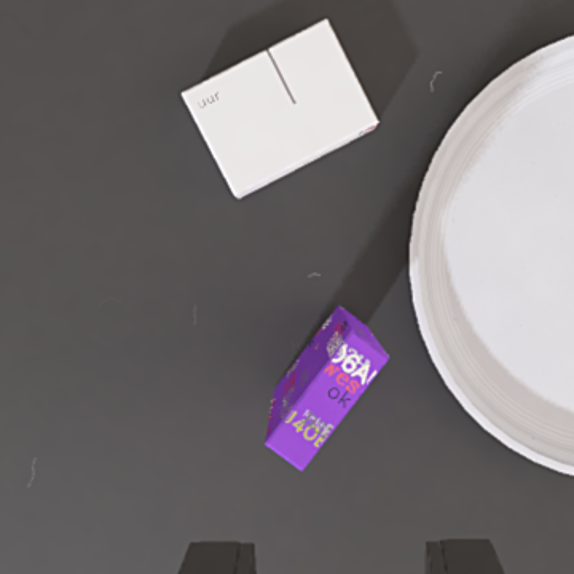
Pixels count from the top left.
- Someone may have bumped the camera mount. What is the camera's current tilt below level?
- Approx. 86°.
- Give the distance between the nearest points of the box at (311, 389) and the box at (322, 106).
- Approx. 2.2 inches.
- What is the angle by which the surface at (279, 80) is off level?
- Approx. 0°.
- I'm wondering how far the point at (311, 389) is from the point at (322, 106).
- Approx. 4.3 inches.
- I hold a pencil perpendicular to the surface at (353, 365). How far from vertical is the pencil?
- Approx. 0°.
